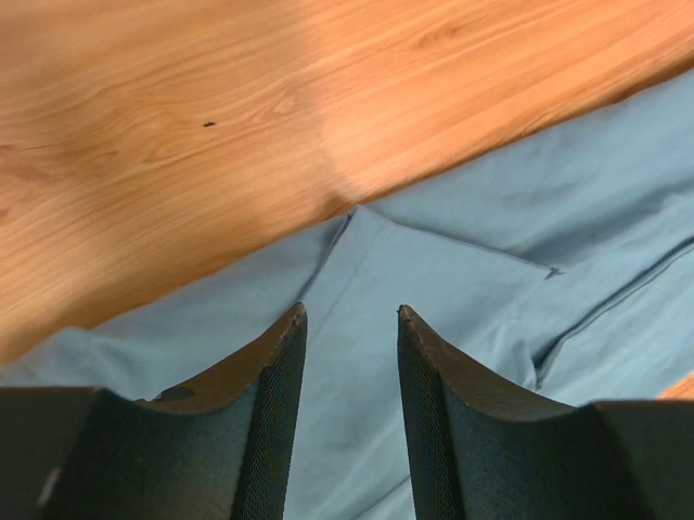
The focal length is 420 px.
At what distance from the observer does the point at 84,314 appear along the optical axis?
178mm

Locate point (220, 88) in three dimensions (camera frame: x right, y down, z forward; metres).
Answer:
(-0.053, -0.070, 0.168)

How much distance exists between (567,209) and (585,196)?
16 millimetres

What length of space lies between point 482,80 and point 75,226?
195 millimetres

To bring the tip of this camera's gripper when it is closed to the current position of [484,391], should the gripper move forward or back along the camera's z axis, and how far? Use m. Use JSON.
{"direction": "back", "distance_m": 0.070}

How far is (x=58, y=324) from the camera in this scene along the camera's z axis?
6.92 inches

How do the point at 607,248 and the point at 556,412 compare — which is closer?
the point at 556,412

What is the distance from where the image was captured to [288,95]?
0.586 ft

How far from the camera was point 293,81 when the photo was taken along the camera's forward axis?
0.582 feet

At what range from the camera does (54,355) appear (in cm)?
16.7

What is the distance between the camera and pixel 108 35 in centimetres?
14.9

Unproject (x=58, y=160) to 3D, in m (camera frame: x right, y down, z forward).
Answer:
(-0.111, -0.038, 0.156)

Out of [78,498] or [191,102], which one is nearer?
[78,498]

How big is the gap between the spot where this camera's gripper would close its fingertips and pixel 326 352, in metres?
0.082

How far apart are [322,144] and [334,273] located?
6.2 centimetres

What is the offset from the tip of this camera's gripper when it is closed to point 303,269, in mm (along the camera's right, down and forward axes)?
(-24, -17, 58)

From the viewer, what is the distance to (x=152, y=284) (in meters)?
0.185

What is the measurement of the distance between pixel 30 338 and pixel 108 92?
10.6cm

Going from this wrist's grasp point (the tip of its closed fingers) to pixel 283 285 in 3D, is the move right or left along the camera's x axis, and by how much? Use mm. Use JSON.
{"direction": "left", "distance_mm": 33}

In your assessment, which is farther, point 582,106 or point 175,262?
point 582,106

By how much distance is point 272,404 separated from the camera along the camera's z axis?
0.088m

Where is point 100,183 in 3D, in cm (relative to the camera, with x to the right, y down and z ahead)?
(-9.9, -3.1, 16.4)

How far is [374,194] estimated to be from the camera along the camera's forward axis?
20.9 cm

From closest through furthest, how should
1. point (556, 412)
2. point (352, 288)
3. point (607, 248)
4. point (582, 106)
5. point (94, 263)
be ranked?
point (556, 412)
point (94, 263)
point (352, 288)
point (582, 106)
point (607, 248)

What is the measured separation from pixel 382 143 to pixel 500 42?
0.078m

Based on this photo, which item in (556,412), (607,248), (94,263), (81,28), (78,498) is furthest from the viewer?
(607,248)

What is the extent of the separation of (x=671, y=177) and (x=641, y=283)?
7.7 cm
